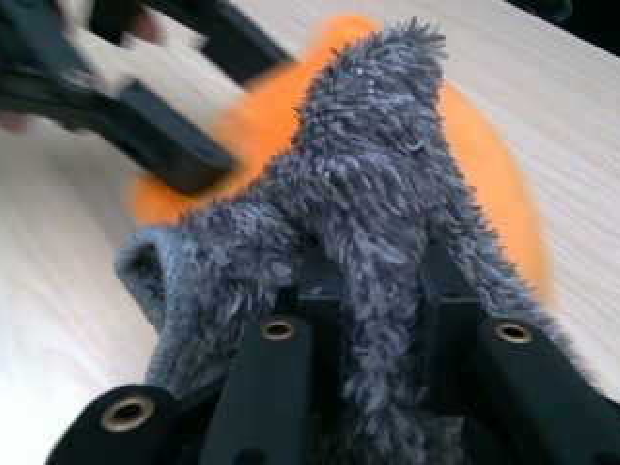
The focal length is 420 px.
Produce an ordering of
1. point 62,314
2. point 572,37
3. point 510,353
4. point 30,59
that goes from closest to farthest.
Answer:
point 510,353
point 30,59
point 62,314
point 572,37

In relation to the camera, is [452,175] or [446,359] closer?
[446,359]

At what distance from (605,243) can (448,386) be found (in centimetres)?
22.5

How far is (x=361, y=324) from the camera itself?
0.261 ft

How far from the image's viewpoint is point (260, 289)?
0.09m

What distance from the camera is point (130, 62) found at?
0.30 m

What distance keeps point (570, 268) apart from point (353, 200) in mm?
197

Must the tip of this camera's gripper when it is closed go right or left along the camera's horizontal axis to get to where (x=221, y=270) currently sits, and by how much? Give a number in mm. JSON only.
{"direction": "left", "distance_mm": 33}

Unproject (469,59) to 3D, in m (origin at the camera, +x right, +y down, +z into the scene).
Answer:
(0.144, -0.156, 0.371)

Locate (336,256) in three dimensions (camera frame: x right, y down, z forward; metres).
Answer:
(0.005, 0.005, 0.085)

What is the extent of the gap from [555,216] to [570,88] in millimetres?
179

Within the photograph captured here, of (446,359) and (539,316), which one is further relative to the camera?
(539,316)

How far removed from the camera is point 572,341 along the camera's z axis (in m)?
0.20

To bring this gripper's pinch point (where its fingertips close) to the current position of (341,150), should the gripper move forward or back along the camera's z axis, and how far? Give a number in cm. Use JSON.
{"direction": "back", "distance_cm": 2.2}

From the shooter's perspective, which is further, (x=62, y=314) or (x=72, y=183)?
(x=72, y=183)

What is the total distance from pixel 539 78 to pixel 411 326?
371 mm

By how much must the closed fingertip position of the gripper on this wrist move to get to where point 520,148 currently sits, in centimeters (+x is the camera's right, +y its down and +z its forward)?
(13.6, -6.7, 18.1)

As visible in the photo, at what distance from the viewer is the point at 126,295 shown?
7.43 inches

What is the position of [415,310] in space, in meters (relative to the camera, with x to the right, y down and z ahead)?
(0.021, 0.015, 0.082)

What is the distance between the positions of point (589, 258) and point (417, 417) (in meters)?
0.21

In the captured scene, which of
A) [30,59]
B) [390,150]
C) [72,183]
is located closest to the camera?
[390,150]

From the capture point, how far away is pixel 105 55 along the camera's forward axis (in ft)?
1.00

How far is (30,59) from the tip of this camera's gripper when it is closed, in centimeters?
10.4

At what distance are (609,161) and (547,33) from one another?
210 millimetres

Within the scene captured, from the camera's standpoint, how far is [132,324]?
18.1 centimetres

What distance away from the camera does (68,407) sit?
0.517ft

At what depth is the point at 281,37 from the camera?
356 millimetres
